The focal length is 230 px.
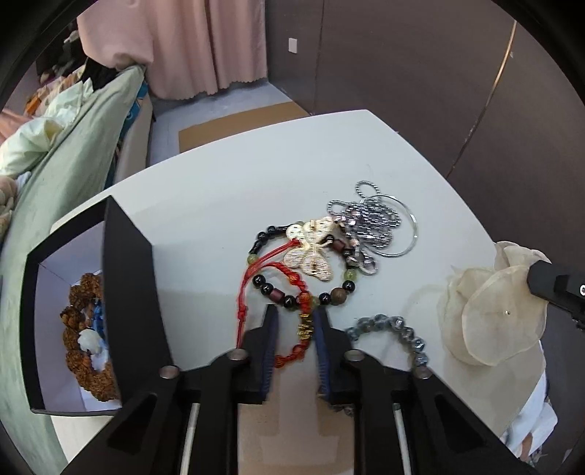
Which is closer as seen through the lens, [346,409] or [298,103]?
[346,409]

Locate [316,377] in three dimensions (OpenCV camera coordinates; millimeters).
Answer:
(12, 67, 109)

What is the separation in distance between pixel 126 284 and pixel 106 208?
4.3 centimetres

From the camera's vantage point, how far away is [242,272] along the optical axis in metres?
0.138

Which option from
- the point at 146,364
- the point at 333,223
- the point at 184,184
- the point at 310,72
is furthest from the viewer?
the point at 310,72

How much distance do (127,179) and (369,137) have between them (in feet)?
0.851

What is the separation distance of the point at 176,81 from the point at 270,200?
1.459 meters

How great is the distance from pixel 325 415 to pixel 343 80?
946 mm

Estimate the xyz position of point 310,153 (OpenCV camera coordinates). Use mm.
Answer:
(15, -92, 190)

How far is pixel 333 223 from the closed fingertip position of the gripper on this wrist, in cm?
6.3

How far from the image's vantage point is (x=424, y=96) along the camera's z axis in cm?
40.8

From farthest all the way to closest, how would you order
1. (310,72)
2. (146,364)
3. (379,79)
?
(310,72) > (379,79) > (146,364)

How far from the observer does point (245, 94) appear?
1158 millimetres

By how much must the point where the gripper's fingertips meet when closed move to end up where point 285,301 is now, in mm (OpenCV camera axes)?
(-5, -8, -4)

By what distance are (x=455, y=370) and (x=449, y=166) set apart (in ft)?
1.798

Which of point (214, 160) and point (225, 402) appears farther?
point (214, 160)

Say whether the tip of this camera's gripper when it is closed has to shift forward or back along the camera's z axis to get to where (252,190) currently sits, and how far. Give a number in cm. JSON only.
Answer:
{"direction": "forward", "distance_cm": 3.8}

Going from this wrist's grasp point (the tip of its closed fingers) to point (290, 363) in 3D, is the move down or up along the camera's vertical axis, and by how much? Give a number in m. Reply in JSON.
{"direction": "down", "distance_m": 0.025}

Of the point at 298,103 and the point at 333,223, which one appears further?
the point at 298,103

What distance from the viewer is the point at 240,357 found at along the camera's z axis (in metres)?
0.076

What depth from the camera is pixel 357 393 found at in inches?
2.48

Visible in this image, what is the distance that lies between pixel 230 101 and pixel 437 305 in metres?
1.473

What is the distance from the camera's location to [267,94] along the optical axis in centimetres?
115.2

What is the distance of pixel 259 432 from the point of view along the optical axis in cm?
9.2

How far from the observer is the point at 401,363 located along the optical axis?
110mm

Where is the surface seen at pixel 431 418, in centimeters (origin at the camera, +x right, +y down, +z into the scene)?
(4.0, 4.8, 4.3)

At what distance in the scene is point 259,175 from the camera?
17.6 centimetres
